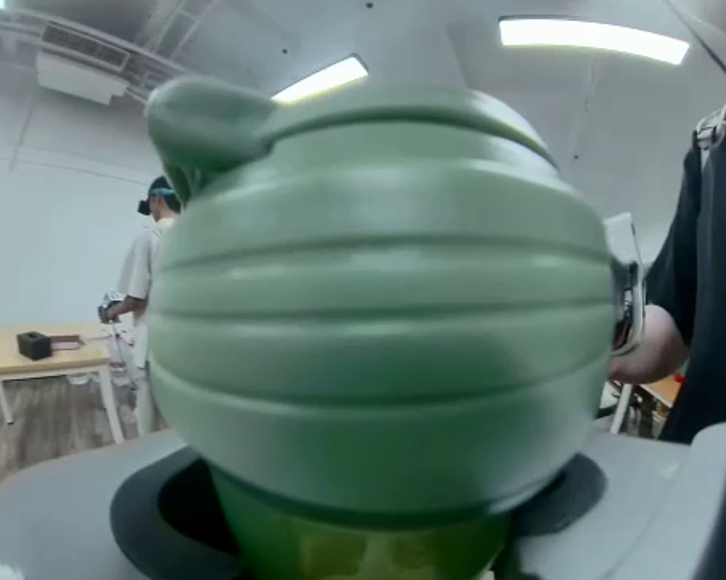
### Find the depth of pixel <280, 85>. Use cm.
The depth is 249.3 centimetres.

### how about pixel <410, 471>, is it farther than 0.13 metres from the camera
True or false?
false

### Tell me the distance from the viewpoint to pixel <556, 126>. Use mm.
2440 millimetres.

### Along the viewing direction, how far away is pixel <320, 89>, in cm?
About 171.4 centimetres from the camera.

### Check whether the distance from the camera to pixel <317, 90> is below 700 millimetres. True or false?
false

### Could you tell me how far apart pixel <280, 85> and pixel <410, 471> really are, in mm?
Around 3762 millimetres.

